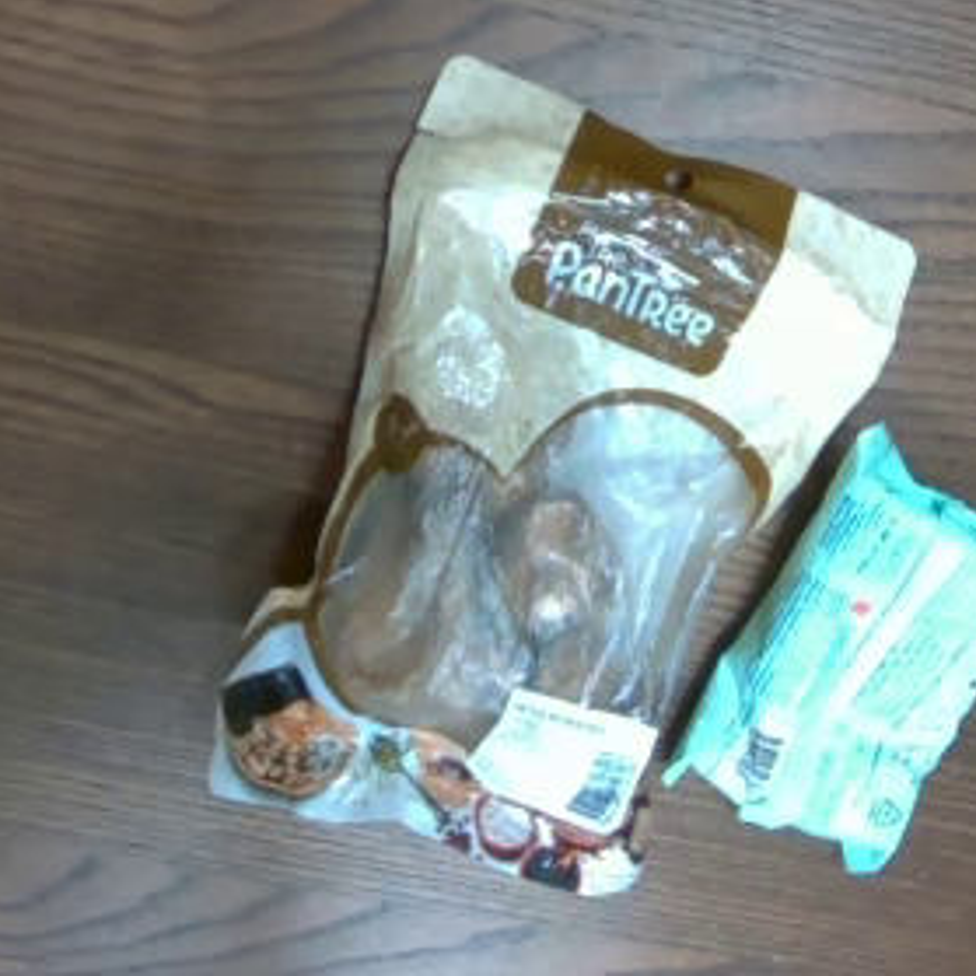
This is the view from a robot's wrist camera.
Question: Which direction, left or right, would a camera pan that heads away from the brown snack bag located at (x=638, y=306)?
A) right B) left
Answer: B

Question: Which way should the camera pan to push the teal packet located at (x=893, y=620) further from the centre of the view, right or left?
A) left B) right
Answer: A

